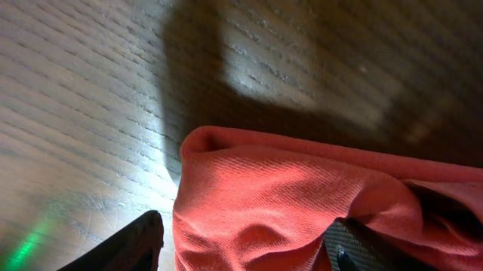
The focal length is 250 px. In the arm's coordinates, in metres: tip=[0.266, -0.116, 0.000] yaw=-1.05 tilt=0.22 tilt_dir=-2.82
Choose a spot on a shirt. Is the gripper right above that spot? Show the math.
Shirt: at (302, 196)
Where the gripper would land: (240, 222)
Offset right in the picture ≈ 0.020 m
Offset up in the picture ≈ 0.021 m
Picture right, in the arm's axes = (cos(yaw), sin(yaw)) = (cos(-1.05), sin(-1.05)) = (0.498, -0.867)
Picture up, in the arm's axes = (-sin(yaw), cos(yaw)) = (0.867, 0.498)
Move = offset right * picture right + offset up * picture up = 0.020 * (0.498, -0.867) + 0.021 * (0.867, 0.498) = (0.028, -0.007) m
New position = tip + move = (0.266, -0.116) + (0.028, -0.007) = (0.294, -0.123) m
Length of the move = sqrt(0.028^2 + (-0.007)^2) = 0.029 m
Lined up (within 0.02 m)? 0.029 >= 0.02, so no
